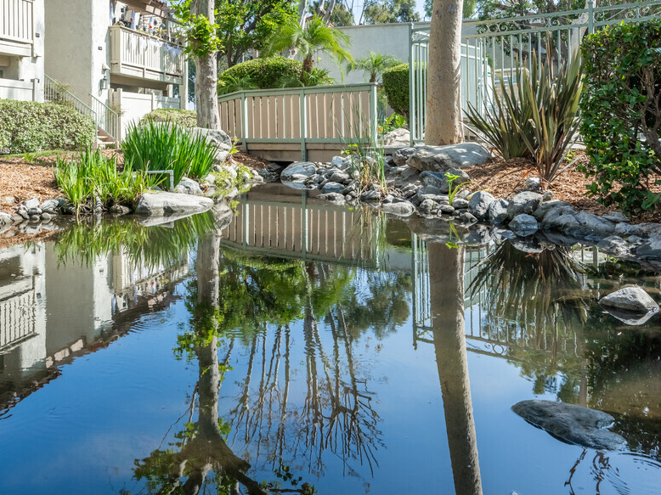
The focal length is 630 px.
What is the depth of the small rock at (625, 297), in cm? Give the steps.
Endpoints: (600, 299), (659, 308)
Physical size ~ 35.4 cm
Size in pixels = sqrt((659 - 600)**2 + (308 - 299)**2) = 60 px
Depth = focal length * physical size / size in pixels = 630 * 35.4 / 60 = 371.7 cm
